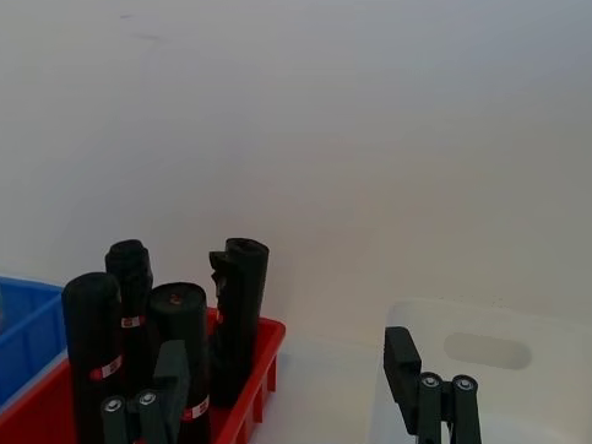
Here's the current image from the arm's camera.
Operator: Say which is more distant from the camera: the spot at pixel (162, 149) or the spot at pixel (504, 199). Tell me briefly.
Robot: The spot at pixel (162, 149), I'd say.
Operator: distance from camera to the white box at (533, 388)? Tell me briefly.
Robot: About 45.8 cm.
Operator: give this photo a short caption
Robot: black rolls standing in a red bin, with a white bin off to the right.
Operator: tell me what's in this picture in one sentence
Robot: a gripper's dark fingers are in front of a red bin holding several black cylindrical rolls, with a blue bin on the left, a white bin on the right and a plain pale wall behind.
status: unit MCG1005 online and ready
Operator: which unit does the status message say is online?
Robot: the unit that's online is MCG1005.
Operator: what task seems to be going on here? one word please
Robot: sorting
